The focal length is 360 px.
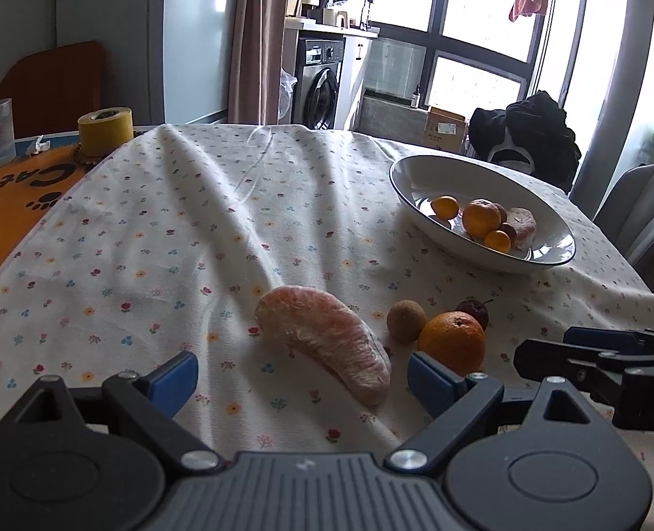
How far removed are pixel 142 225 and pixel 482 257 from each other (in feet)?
0.924

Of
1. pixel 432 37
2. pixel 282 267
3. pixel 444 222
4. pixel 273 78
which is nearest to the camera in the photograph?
pixel 282 267

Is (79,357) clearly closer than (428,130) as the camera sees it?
Yes

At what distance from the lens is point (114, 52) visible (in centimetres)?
74.6

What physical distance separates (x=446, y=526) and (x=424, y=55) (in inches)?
116.94

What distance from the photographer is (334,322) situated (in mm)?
198

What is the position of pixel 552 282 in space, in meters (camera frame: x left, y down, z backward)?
(-0.220, 0.016, -0.297)

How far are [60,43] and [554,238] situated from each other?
1394 mm

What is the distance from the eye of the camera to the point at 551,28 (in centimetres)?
167.4

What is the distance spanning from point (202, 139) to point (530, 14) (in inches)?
83.88

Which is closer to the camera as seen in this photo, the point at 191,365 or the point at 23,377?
the point at 191,365

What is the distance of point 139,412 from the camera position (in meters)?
0.070

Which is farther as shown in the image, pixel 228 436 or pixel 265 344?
pixel 265 344

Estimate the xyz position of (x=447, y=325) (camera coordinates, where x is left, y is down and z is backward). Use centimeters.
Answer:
(-6.8, 3.4, -19.2)

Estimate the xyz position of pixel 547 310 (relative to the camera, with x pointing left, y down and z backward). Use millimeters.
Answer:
(-194, 38, -267)

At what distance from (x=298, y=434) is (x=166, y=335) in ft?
0.320

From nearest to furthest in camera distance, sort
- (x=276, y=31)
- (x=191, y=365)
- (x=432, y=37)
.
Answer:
(x=191, y=365) → (x=276, y=31) → (x=432, y=37)

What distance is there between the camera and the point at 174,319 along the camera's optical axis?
0.668 feet

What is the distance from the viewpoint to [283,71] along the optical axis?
1.308 metres

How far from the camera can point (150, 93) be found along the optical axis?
805 mm

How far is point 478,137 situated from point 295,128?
2.989ft

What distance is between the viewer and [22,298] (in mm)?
186

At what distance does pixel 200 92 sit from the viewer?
3.137 feet
